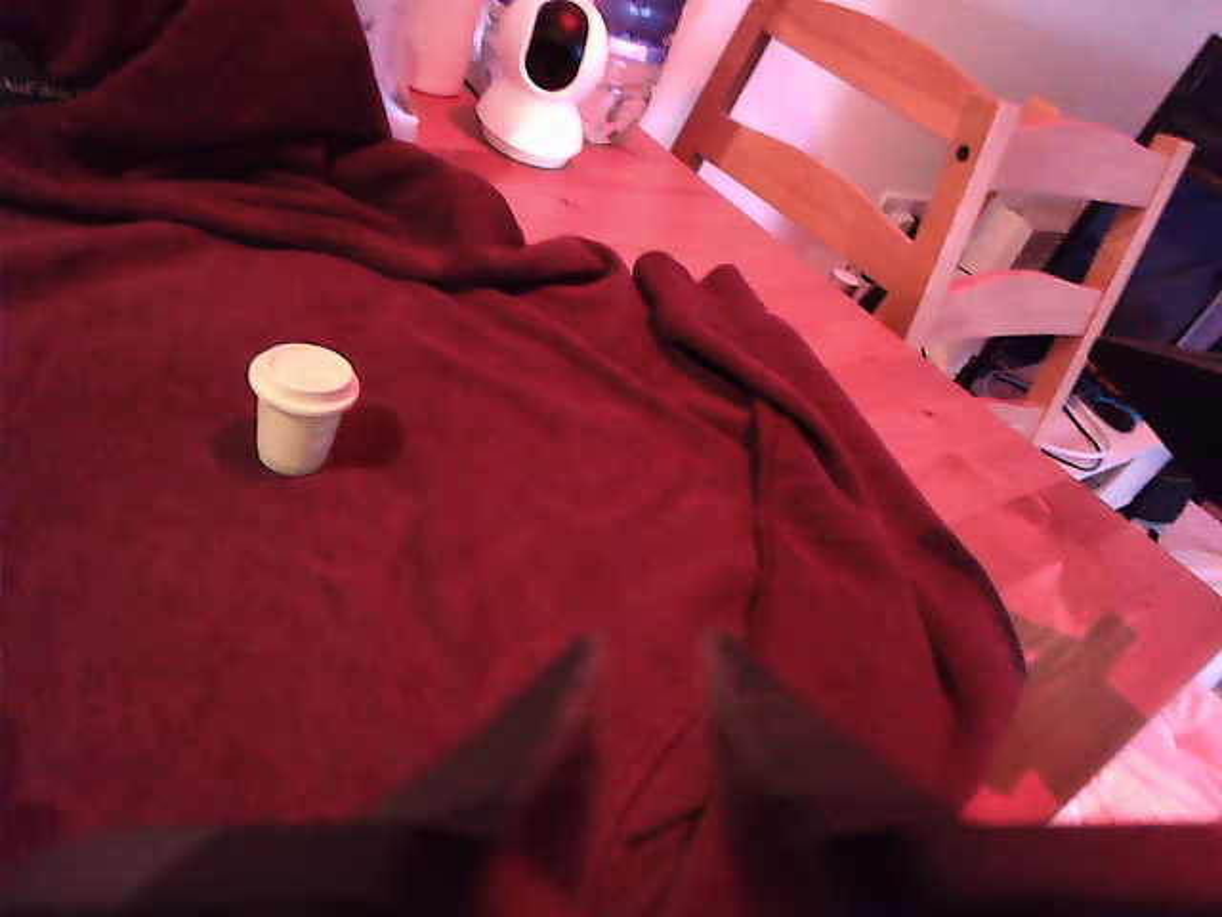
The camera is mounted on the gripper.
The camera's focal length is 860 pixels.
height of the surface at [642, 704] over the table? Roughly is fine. It's 0 cm up.
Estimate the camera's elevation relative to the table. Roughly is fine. The camera is at 23 cm.
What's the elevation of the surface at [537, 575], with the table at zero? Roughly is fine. Its height is 0 cm.
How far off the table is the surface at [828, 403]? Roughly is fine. Its height is 2 cm.
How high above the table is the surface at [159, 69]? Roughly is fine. It's 6 cm up.
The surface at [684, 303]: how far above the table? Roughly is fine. It's 3 cm up.
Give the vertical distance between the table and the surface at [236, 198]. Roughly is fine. Its height is 2 cm.
